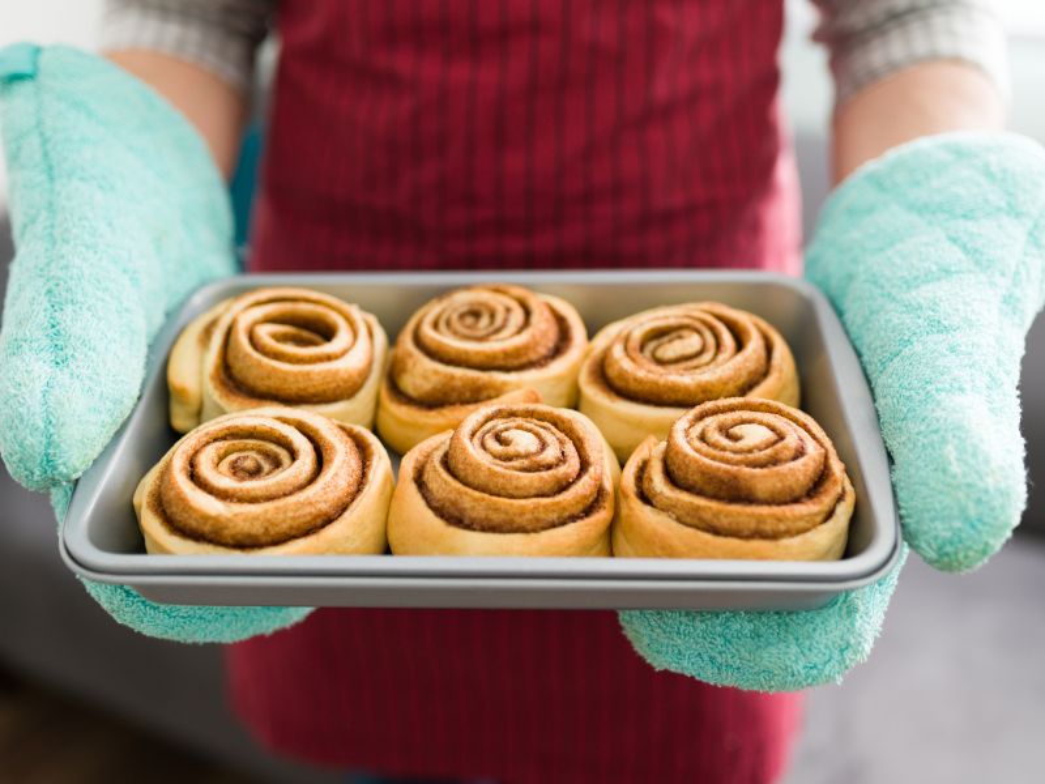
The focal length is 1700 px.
what length is the metal baking pan @ (506, 578)
Report lengths in inches. Use a full sentence.
Answer:
The actual length of the metal baking pan @ (506, 578) is close to 10.0 inches.
Tell me the distance from the camera to the cinnamon roll @ (269, 489). Report lengths in inches. Use a full sentence.
Answer:
The cinnamon roll @ (269, 489) appears at a camera distance of 22.1 inches.
What's the span of the cinnamon roll @ (269, 489) along its longest direction, in inches? Use a full sentence.
Answer:
Judging from the image, the cinnamon roll @ (269, 489) is about 3.4 inches long.
Estimate depth: the metal baking pan @ (506, 578). Report lengths in inches. Use a full sentence.
Answer:
From the viewpoint of this photo, the metal baking pan @ (506, 578) is 20.2 inches away.
